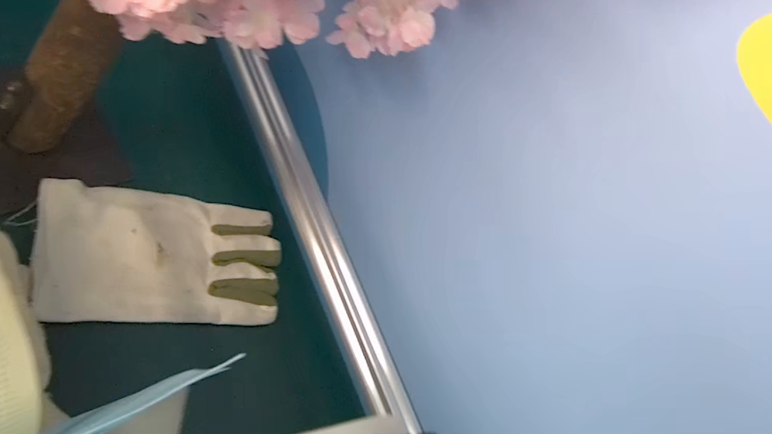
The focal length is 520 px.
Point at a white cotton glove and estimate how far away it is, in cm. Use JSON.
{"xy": [135, 257], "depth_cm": 50.5}
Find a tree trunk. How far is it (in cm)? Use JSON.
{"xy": [79, 45], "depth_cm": 41.4}
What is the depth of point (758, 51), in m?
0.379
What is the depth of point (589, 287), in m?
0.468
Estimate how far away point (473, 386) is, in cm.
55.4
